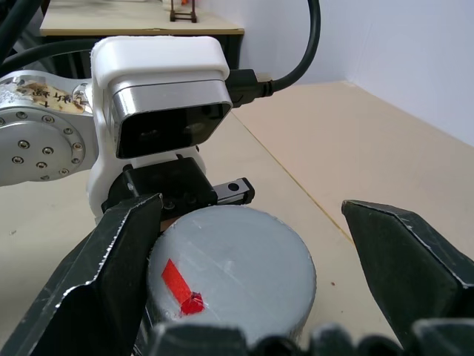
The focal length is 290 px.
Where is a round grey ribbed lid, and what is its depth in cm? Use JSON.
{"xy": [233, 256], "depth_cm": 8.1}
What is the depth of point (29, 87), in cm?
15.9
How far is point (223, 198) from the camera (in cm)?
15.4
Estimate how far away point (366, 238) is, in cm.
8.7
